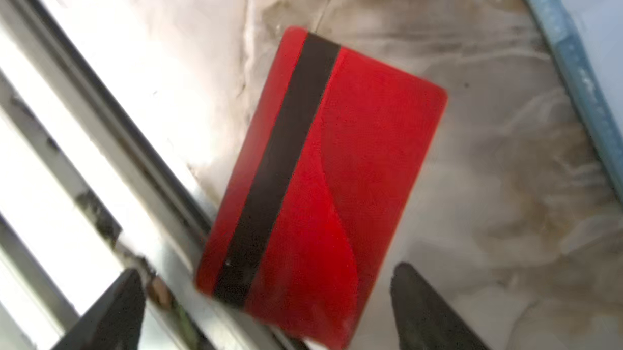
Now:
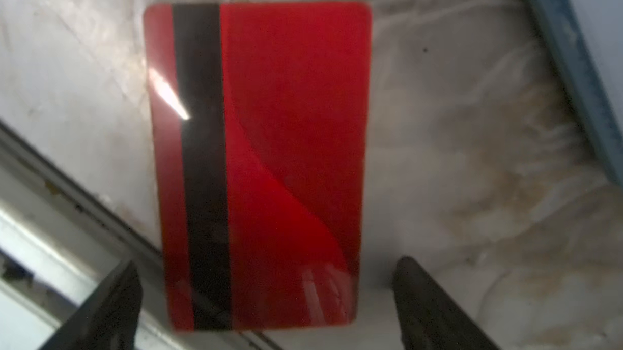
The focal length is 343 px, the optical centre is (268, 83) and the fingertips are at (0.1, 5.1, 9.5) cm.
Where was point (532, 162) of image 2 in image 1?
[560, 195]
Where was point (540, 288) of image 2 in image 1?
[570, 324]
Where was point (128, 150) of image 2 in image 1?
[220, 133]
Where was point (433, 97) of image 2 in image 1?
[472, 125]
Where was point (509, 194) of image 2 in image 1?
[539, 222]
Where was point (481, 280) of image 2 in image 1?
[512, 305]
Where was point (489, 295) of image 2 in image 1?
[519, 322]
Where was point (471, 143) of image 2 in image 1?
[504, 170]
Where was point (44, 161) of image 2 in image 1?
[143, 145]
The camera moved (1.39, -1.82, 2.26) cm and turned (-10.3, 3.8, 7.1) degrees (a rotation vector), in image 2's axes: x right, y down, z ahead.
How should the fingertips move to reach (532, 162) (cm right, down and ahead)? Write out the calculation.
Match in image 1: (560, 195)
Lens distortion: small
Without the rotation = (560, 195) rotated by (10.3, -3.8, -7.1) degrees = (522, 94)
Disparity in y = 94 − 162 = -68 px
Pixels from centre = 94 − 83 = 11 px
Depth = (focal length × move down − pixels from centre × move ahead) / disparity = (343 × (-1.82) − 11 × 2.26) / (-68) = (-624.26 − 24.86) / (-68) = -649.12 / (-68) = 9.5 cm
Right of the camera = (x − centre x) × depth / focal length = (532 − 268) × 9.5 / 343 = 7.3 cm
Down from the camera = (y − centre y) × depth / focal length = (162 − 83) × 9.5 / 343 = 2.2 cm
From the fingertips = (right, down, depth) − fingertips = (7.3, 2.2, 9.5) − (0.1, 5.1, 9.5) = (7.2, -2.9, 0.0) cm
Is that point where the fingertips would close? no
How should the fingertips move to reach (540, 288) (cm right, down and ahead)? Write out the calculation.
Match in image 1: (570, 324)
Lens distortion: small
Without the rotation = (570, 324) rotated by (10.3, -3.8, -7.1) degrees = (528, 201)
Disparity in y = 201 − 288 = -87 px
Pixels from centre = 201 − 83 = 118 px
Depth = (focal length × move down − pixels from centre × move ahead) / disparity = (343 × (-1.82) − 118 × 2.26) / (-87) = (-624.26 − 266.68) / (-87) = -890.94 / (-87) = 10.2 cm
Right of the camera ≈ 8.1 cm
Down from the camera ≈ 5.7 cm
From the fingertips = (right, down, depth) − fingertips = (8.1, 5.7, 10.2) − (0.1, 5.1, 9.5) = (8.0, 0.6, 0.7) cm
Is that point where the fingertips would close? no
